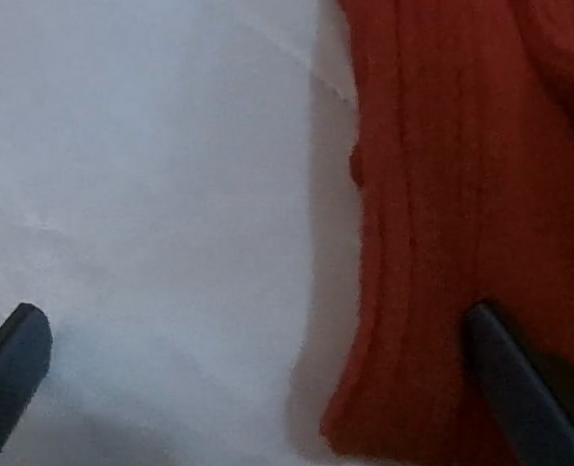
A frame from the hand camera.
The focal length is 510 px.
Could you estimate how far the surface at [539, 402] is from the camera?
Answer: 7.9 cm.
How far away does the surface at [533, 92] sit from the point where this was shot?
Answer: 12.4 cm.
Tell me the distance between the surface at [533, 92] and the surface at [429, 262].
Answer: 5.8 cm.
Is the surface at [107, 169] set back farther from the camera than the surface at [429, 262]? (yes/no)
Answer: Yes.
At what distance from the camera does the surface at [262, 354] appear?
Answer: 12.6 cm.
